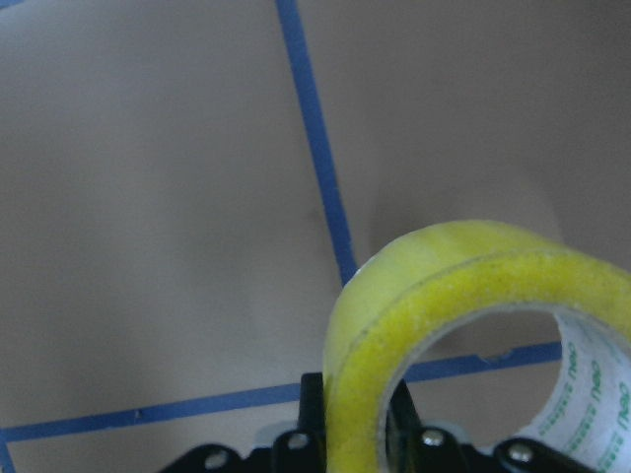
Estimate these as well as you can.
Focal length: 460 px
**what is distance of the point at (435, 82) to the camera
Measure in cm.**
It's roughly 21.5 cm from the lens.

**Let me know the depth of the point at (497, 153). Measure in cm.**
That's 21.6 cm.

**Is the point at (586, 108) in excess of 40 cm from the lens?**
No

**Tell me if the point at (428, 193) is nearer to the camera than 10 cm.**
No

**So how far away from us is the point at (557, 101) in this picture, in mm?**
209 mm from the camera.

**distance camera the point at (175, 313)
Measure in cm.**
25.4 cm.

